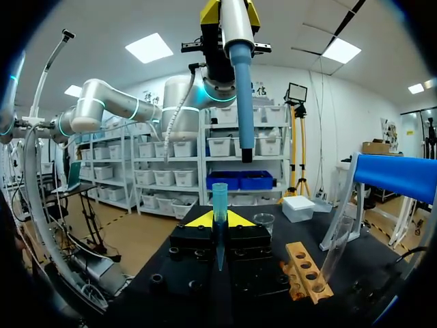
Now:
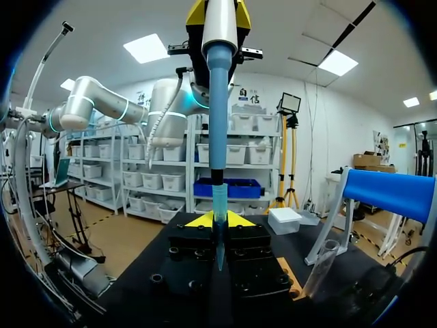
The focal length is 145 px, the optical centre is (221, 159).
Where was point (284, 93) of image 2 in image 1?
[290, 84]
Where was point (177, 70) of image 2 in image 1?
[190, 66]
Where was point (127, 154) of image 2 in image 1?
[138, 153]
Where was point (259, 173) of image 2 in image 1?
[270, 164]
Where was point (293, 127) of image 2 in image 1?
[302, 117]
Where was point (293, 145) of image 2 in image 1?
[303, 134]
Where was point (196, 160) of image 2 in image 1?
[208, 155]
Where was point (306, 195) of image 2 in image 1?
[317, 184]
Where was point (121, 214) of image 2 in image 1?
[134, 213]
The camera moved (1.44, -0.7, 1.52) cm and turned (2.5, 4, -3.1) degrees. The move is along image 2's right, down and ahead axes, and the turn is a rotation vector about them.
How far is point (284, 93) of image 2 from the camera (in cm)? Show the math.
Same point in image 1: (290, 84)
Lens distortion: too large to triangulate
Depth ≈ 144.2 cm
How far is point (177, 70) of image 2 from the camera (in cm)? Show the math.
Same point in image 1: (190, 66)
Lens distortion: too large to triangulate
Depth ≈ 22.1 cm
